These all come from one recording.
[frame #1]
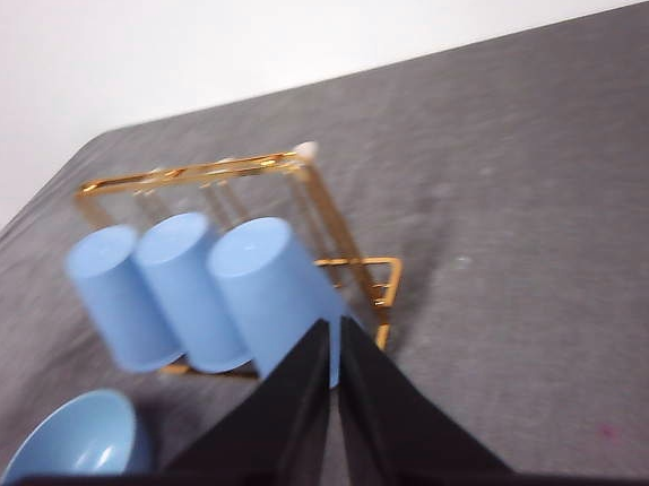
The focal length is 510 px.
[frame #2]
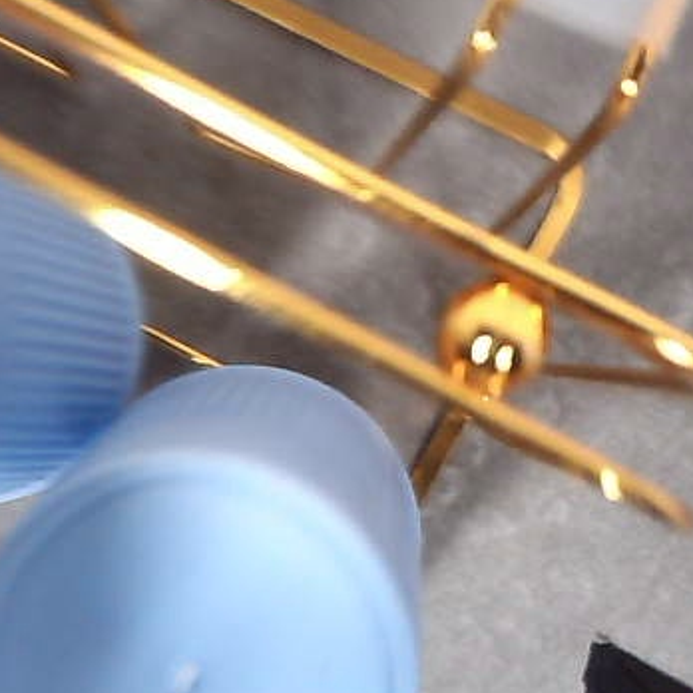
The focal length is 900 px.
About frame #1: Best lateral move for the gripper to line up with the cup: left.
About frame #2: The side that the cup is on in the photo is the left.
